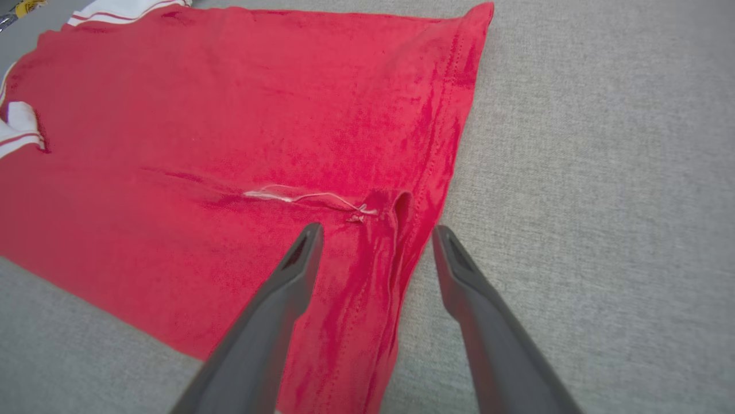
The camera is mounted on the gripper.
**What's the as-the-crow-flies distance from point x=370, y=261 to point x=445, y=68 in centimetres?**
12.3 cm

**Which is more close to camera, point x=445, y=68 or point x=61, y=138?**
point x=445, y=68

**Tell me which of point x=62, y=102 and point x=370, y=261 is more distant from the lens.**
point x=62, y=102

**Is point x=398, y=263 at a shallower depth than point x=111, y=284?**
yes

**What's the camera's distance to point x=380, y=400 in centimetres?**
11.1 cm

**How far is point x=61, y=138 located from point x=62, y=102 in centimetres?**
5.1 cm

